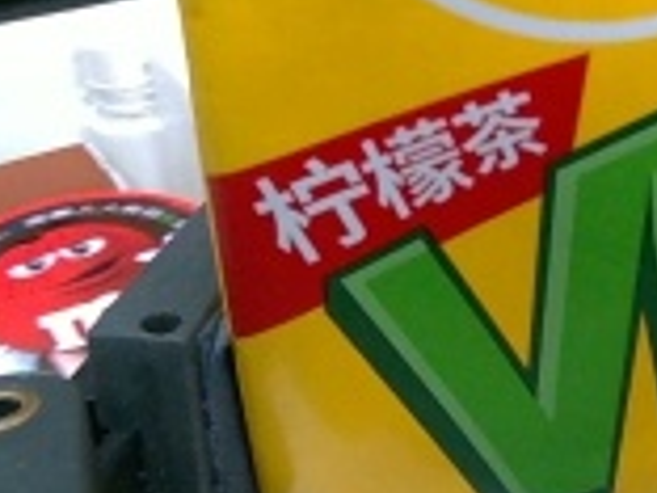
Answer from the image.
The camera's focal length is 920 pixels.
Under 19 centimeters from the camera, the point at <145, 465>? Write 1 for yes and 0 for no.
1
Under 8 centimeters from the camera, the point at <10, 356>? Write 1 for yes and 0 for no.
0
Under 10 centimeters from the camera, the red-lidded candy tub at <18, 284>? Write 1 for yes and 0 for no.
0
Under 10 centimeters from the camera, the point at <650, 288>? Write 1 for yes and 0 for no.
1
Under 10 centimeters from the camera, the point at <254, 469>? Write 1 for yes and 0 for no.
1
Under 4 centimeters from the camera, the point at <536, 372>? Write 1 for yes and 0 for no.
0
